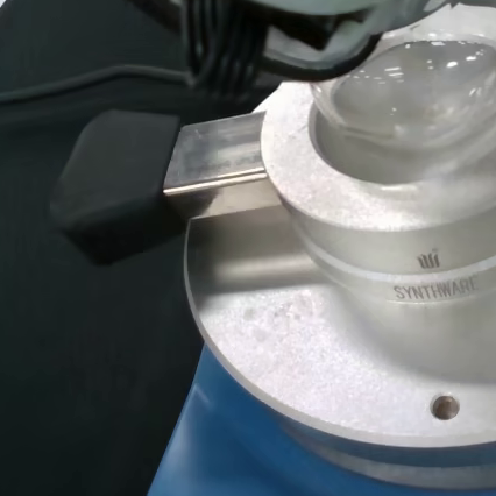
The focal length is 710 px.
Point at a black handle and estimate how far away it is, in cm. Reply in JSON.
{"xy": [115, 182], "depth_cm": 18.3}
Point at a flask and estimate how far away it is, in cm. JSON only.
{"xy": [424, 70], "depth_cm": 15.4}
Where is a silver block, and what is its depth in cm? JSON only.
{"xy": [441, 256], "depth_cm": 15.3}
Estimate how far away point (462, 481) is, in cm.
16.1
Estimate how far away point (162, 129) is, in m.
0.20
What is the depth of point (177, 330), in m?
0.30
